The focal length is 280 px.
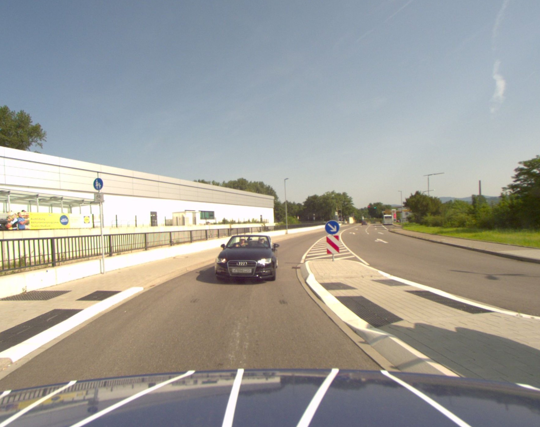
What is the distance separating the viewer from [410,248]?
2040 cm

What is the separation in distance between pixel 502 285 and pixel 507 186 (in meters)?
28.4

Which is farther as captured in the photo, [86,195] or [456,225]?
[456,225]

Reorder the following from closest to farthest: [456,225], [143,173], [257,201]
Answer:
[143,173], [456,225], [257,201]

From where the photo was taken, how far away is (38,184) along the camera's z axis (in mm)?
22390

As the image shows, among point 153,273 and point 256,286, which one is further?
point 153,273

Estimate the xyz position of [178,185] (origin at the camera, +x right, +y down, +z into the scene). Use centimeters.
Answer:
(-1351, -401, 3926)

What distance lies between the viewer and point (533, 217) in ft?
92.2

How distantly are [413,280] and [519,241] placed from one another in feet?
49.9

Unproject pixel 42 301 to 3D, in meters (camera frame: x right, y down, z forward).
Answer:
(-5.37, 2.05, 5.90)

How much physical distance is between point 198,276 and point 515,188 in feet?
109

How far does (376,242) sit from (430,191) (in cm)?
4208

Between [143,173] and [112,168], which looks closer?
[112,168]

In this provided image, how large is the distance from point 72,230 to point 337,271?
17.8 m

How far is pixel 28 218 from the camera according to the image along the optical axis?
14.8 metres

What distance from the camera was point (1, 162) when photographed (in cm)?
2005

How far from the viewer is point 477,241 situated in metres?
22.0

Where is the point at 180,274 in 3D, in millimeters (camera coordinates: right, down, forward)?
(-3192, 2139, 9386)

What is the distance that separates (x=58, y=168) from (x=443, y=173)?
6457 centimetres

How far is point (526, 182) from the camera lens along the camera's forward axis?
1094 inches

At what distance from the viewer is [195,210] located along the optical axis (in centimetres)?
4307

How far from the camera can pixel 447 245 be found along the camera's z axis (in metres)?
21.2

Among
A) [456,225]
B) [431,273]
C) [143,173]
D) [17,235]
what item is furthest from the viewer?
[456,225]
